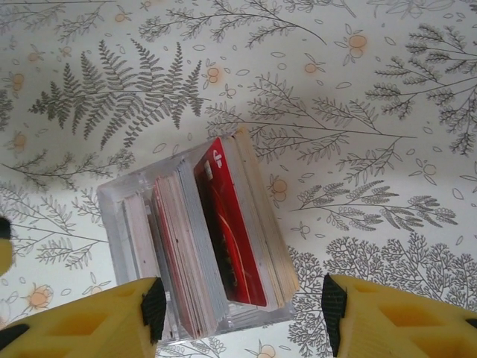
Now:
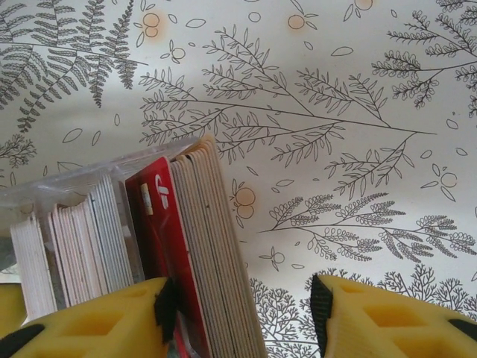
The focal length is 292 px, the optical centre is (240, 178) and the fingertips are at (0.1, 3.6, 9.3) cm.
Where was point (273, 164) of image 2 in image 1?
[299, 162]
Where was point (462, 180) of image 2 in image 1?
[440, 169]
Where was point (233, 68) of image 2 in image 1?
[268, 99]
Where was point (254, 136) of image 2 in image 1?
[284, 144]
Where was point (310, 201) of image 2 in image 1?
[326, 187]
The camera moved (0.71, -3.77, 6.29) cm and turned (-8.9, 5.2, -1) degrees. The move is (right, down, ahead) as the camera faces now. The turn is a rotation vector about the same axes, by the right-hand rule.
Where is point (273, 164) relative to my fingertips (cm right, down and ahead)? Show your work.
Same point in image 1: (299, 162)
Lens distortion: small
Corrected for the turn = (299, 162) rotated by (8.9, -5.2, 1) degrees = (273, 117)
Disparity in y = 117 - 164 = -47 px
Pixels from centre = 117 - 178 = -61 px
Depth = (focal length × move down - pixels from centre × move ahead) / disparity = (292 × (-3.77) - (-61) × 6.29) / (-47) = (-1100.84 - (-383.69)) / (-47) = -717.15 / (-47) = 15.3 cm
Right of the camera = (x - centre x) × depth / focal length = (273 - 240) × 15.3 / 292 = 1.7 cm
Down from the camera = (y - centre y) × depth / focal length = (164 - 178) × 15.3 / 292 = -0.7 cm
From the fingertips = (right, down, depth) - fingertips = (1.7, -0.7, 15.3) - (0.1, 3.6, 9.3) = (1.6, -4.3, 6.0) cm
Would the fingertips close on that exact spot? no
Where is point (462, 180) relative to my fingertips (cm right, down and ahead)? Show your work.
Same point in image 1: (440, 169)
Lens distortion: small
Corrected for the turn = (440, 169) rotated by (8.9, -5.2, 1) degrees = (406, 128)
Disparity in x = 406 - 462 = -56 px
Pixels from centre = 406 - 240 = 166 px
Depth = (focal length × move right - pixels from centre × move ahead) / disparity = (292 × 0.71 - 166 × 6.29) / (-56) = (207.32 - 1044.14) / (-56) = -836.82 / (-56) = 14.9 cm
Right of the camera ≈ 11.5 cm
Down from the camera ≈ 0.1 cm
From the fingertips = (right, down, depth) - fingertips = (11.5, 0.1, 14.9) - (0.1, 3.6, 9.3) = (11.4, -3.5, 5.6) cm
Would the fingertips close on that exact spot? no
